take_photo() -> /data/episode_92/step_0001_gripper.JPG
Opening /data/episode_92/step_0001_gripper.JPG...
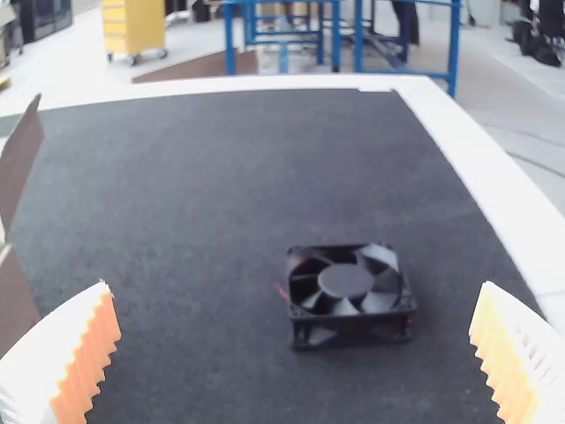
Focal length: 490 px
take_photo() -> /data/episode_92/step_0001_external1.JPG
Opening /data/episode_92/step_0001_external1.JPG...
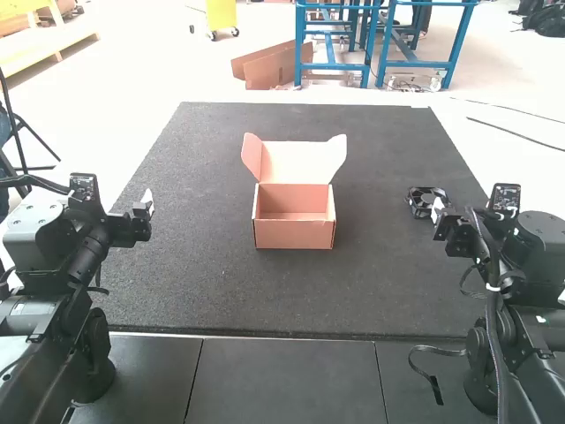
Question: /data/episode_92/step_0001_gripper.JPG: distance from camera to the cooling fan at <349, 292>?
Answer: 36.1 cm.

